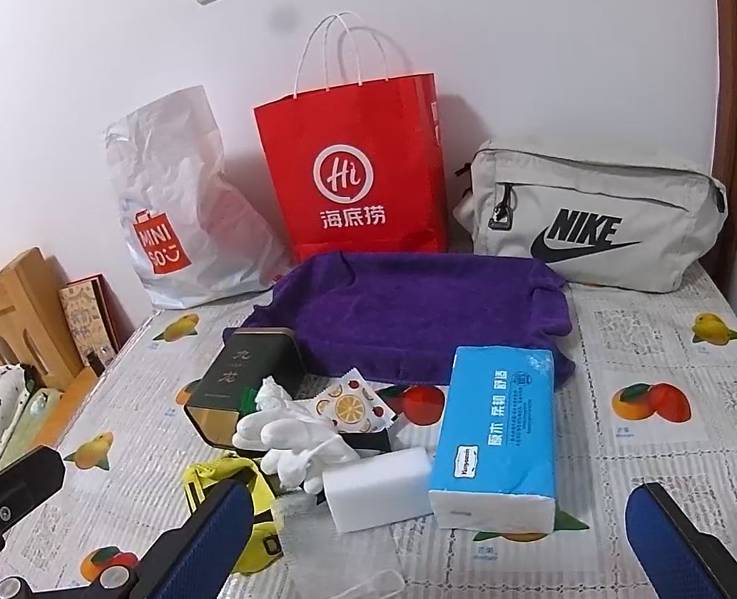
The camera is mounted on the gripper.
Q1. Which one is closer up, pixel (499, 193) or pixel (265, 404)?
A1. Pixel (265, 404)

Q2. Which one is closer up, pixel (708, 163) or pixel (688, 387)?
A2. Pixel (688, 387)

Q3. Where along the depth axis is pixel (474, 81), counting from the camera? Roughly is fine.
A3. 60cm

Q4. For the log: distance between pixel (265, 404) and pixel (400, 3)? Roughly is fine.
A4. 58cm

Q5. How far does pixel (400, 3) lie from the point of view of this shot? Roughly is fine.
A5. 55cm

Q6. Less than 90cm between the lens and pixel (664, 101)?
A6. Yes

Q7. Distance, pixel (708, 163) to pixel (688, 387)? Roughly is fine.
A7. 46cm

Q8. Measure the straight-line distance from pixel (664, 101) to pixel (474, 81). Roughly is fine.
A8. 31cm

